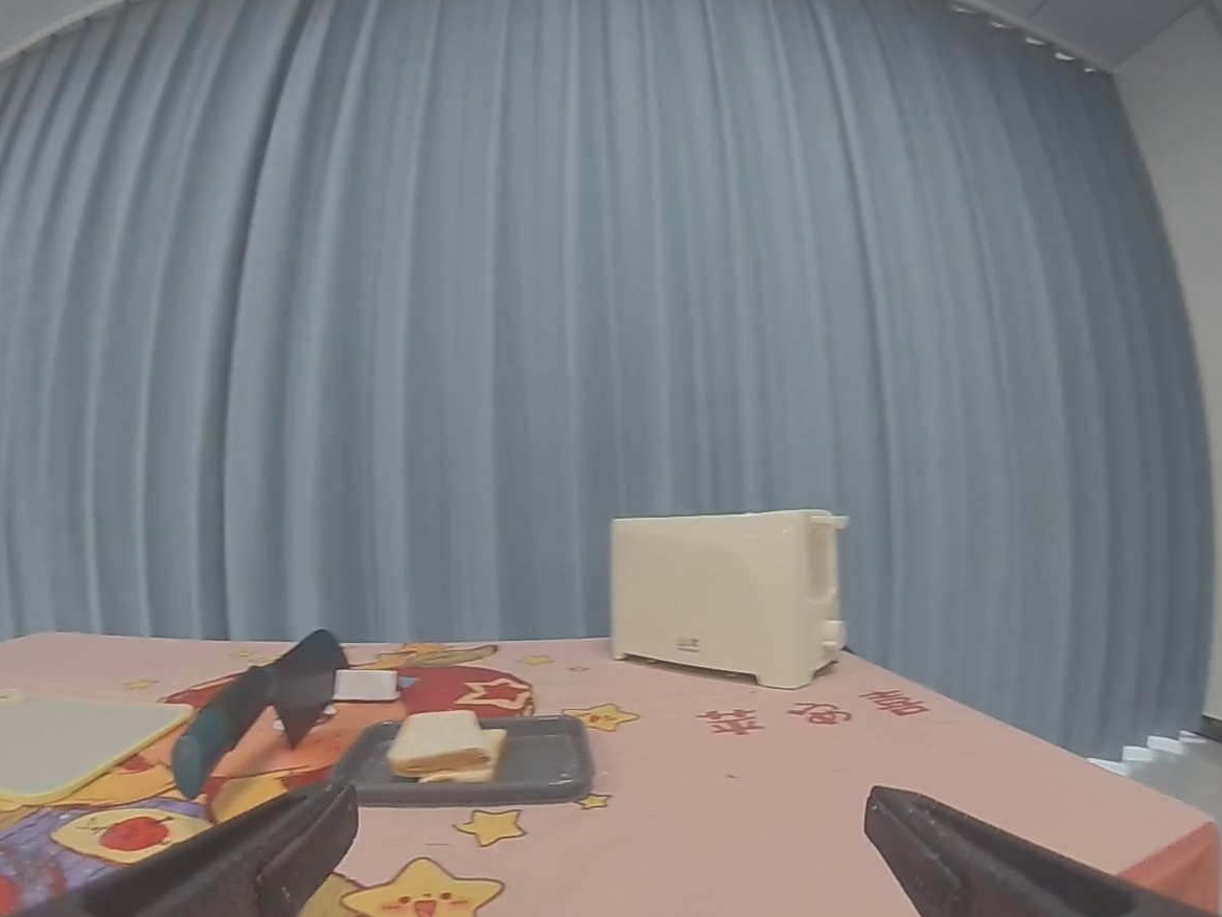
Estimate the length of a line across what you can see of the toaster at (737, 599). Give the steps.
Actual size ≈ 23.7 cm
Edge pixels: (611, 599), (839, 599)
Apparent size = 839 - 611 = 228 px
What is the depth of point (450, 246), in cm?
115.0
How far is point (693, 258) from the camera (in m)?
1.18
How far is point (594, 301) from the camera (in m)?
1.17
